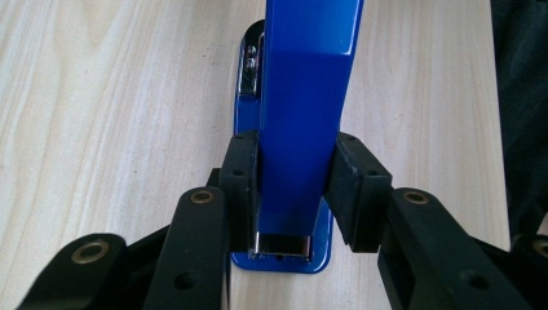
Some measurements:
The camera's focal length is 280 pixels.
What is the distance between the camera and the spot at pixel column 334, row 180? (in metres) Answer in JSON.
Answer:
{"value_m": 0.093}
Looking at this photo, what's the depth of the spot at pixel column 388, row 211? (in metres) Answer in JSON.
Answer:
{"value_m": 0.074}
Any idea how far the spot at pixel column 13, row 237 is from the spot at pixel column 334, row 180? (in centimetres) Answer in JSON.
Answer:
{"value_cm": 16.0}
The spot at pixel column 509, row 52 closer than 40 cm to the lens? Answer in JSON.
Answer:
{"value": true}
